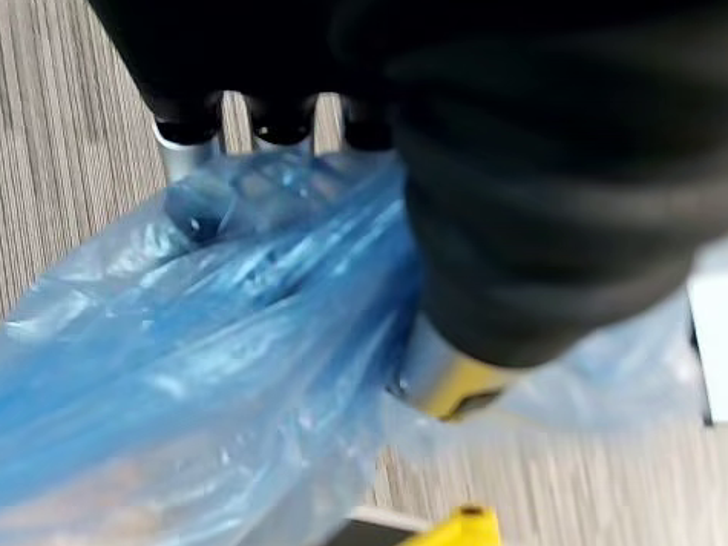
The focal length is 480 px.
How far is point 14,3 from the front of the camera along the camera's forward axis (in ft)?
1.975

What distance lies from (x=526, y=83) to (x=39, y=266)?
64.8cm

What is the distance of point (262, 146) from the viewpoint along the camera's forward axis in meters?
0.153

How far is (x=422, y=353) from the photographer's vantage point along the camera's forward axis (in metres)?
0.099

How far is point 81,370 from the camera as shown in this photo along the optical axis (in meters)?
0.136

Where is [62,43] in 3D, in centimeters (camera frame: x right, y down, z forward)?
(-38.0, -28.7, 62.7)

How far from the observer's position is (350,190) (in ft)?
0.460

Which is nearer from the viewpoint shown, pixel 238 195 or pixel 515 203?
pixel 515 203

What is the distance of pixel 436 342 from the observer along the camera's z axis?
92 mm

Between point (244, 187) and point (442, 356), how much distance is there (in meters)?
0.090

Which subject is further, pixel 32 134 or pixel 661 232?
pixel 32 134

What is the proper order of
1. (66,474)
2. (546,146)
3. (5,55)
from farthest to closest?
(5,55) > (66,474) > (546,146)

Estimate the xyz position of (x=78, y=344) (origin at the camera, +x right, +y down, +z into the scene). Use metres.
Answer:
(-0.084, 0.021, 0.140)

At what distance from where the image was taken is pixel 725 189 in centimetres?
5.5

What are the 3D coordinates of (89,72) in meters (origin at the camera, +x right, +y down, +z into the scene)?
(-0.354, -0.257, 0.643)

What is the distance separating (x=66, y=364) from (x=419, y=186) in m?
0.124

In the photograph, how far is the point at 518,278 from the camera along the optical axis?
0.222ft

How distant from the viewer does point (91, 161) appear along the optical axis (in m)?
0.623

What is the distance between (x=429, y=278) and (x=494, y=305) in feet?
0.043

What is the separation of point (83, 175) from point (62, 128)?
6.1 centimetres

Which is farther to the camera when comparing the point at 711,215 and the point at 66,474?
the point at 66,474

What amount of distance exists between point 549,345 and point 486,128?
0.125ft

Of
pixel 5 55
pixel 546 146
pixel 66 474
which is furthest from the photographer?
pixel 5 55
